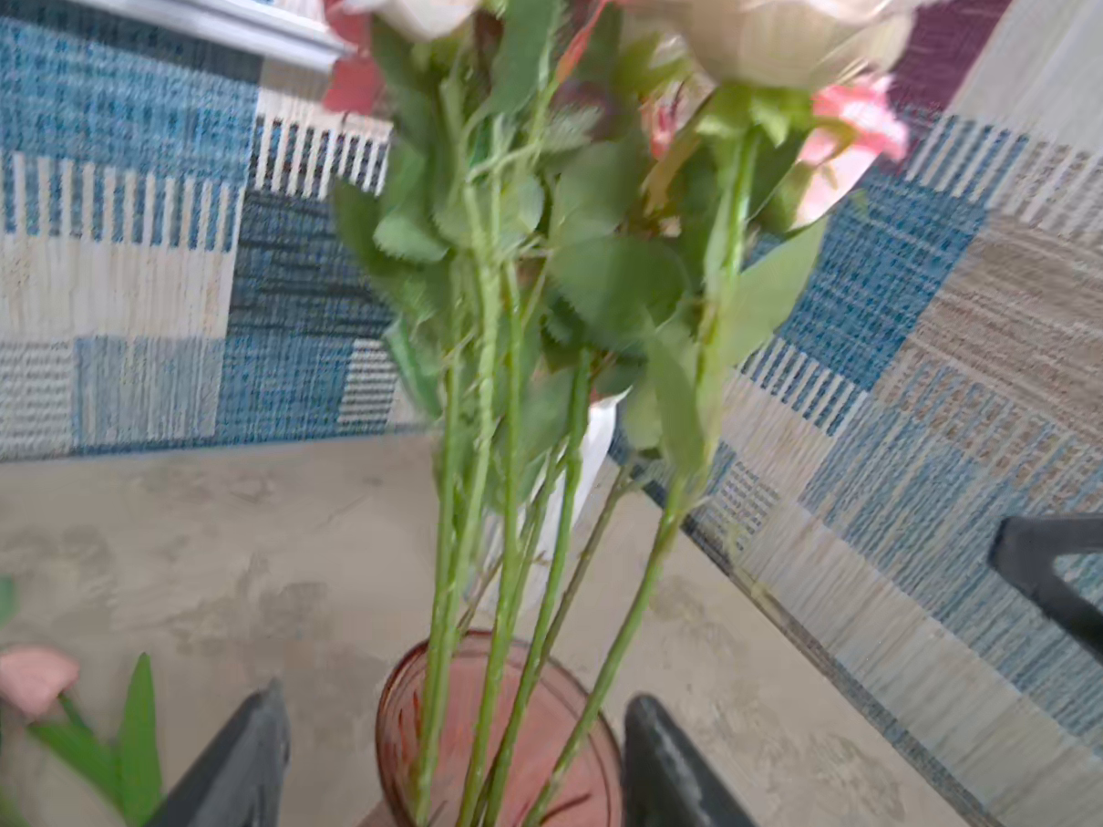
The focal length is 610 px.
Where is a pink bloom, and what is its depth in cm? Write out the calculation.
Position in the image: (29, 670)
Edges: (5, 648), (57, 697)
Apparent span = √((57 - 5)² + (697 - 648)²) = 71 px
Real span ≈ 4.3 cm
Distance = focal length · real span / apparent span = 610 · 4.3 / 71 = 36.9 cm
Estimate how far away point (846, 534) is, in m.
0.673
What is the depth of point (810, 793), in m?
0.519
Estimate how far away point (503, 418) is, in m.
0.222
